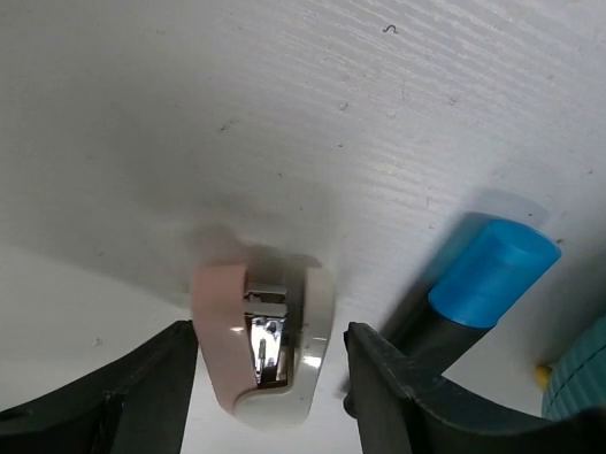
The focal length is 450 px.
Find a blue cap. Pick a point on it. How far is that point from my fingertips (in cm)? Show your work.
Where the fingertips would meet: at (270, 330), depth ≈ 14.9 cm
Blue cap: at (508, 256), depth ≈ 12.7 cm
Forward = object depth - fingertip depth = 12.7 - 14.9 = -2.2 cm
Right of the fingertips ≈ 6.8 cm
Down from the fingertips ≈ -2.3 cm
Distance = sqrt(forward^2 + right^2 + down^2) = sqrt((-2.2)^2 + 6.8^2 + (-2.3)^2) = 7.5 cm
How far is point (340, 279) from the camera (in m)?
0.150
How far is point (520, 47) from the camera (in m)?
0.102
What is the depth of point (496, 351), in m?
0.182
